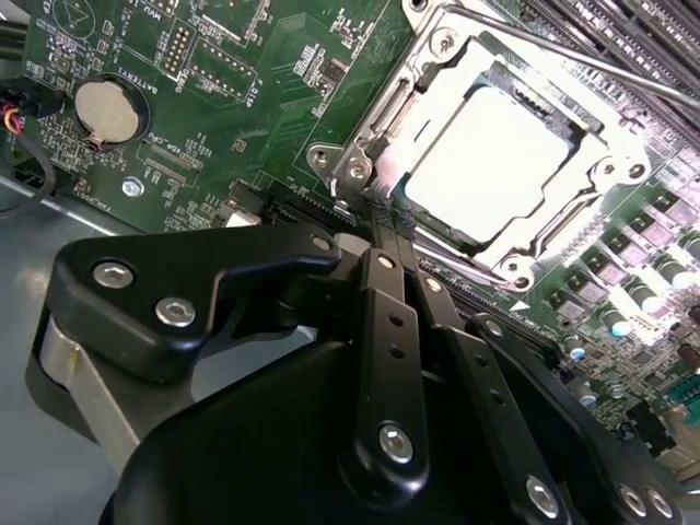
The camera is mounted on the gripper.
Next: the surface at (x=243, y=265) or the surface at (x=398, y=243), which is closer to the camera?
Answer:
surface at (x=243, y=265)
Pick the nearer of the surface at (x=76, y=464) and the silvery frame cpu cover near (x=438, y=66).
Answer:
silvery frame cpu cover near (x=438, y=66)
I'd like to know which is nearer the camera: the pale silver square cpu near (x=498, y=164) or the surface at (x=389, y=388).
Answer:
surface at (x=389, y=388)
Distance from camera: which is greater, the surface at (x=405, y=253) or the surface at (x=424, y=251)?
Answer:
surface at (x=424, y=251)
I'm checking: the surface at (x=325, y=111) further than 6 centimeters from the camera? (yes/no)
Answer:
Yes
